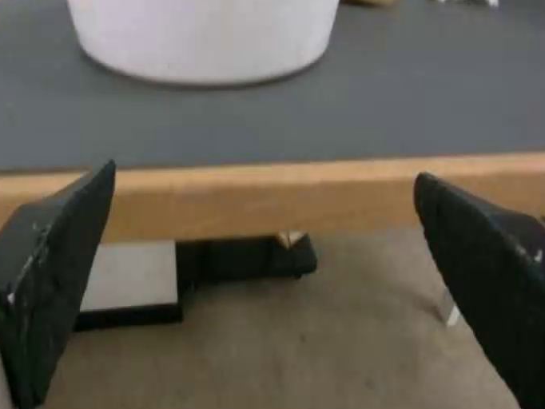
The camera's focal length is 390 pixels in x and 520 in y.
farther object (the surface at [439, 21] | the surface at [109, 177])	The surface at [439, 21]
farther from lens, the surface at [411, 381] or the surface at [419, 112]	The surface at [411, 381]
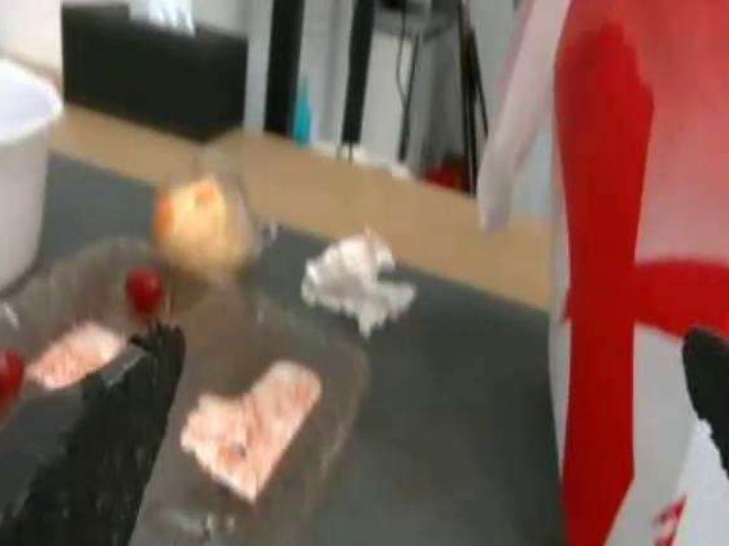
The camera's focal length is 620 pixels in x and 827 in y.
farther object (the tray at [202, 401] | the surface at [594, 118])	The tray at [202, 401]
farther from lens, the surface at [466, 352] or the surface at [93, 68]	The surface at [93, 68]
